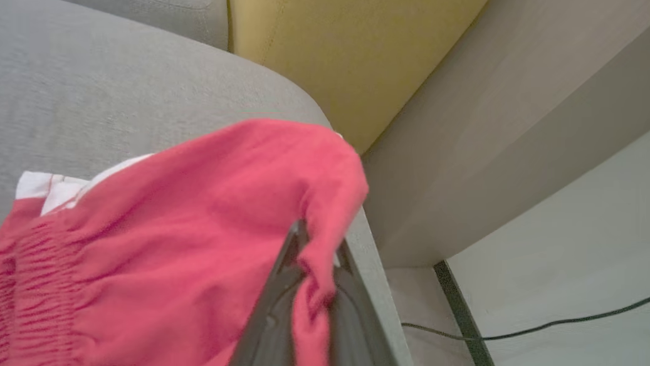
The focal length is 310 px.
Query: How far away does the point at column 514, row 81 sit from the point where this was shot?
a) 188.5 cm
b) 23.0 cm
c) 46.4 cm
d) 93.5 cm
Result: c) 46.4 cm
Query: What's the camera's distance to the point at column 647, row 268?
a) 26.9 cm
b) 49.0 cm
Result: b) 49.0 cm
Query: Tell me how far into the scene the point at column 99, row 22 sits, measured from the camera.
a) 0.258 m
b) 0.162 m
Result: a) 0.258 m
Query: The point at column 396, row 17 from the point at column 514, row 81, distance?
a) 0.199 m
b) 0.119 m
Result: a) 0.199 m
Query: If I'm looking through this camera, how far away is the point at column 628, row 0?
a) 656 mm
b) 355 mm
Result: b) 355 mm
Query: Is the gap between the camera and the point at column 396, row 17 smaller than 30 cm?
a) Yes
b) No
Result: b) No
